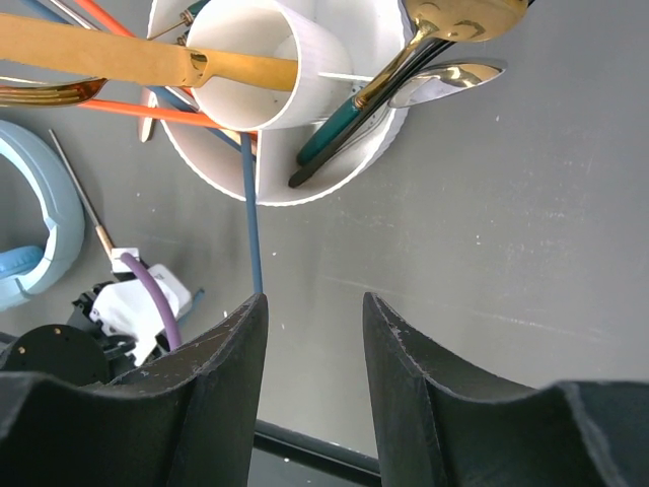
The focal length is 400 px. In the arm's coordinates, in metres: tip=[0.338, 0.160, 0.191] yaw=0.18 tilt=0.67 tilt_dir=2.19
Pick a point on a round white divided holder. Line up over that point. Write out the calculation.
Round white divided holder: pixel (361, 30)
Going straight down, the gripper lands at: (389, 215)
Error right in the picture ≈ -0.018 m
Error up in the picture ≈ 0.124 m
Picture right, in the arm's axes = (cos(yaw), sin(yaw)) = (cos(0.18), sin(0.18)) = (0.984, 0.179)
Picture up, in the arm's axes = (-sin(yaw), cos(yaw)) = (-0.179, 0.984)
Move = error right × picture right + error up × picture up = -0.018 × (0.984, 0.179) + 0.124 × (-0.179, 0.984) = (-0.040, 0.119) m
Goal = tip + move = (0.338, 0.160) + (-0.040, 0.119) = (0.298, 0.279) m
Length of the move = √((-0.040)² + 0.119²) = 0.126 m
Lined up before moving (within 0.02 m)? 0.126 ≥ 0.02, so no
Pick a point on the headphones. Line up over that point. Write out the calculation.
Headphones: pixel (30, 269)
Going straight down, the gripper lands at: (389, 215)
Error right in the picture ≈ -0.352 m
Error up in the picture ≈ -0.072 m
Picture right, in the arm's axes = (cos(yaw), sin(yaw)) = (cos(0.18), sin(0.18)) = (0.984, 0.179)
Picture up, in the arm's axes = (-sin(yaw), cos(yaw)) = (-0.179, 0.984)
Move = error right × picture right + error up × picture up = -0.352 × (0.984, 0.179) + (-0.072) × (-0.179, 0.984) = (-0.333, -0.134) m
Goal = tip + move = (0.338, 0.160) + (-0.333, -0.134) = (0.005, 0.026) m
Length of the move = √((-0.333)² + (-0.134)²) = 0.359 m
Lined up before moving (within 0.02 m)? 0.359 ≥ 0.02, so no
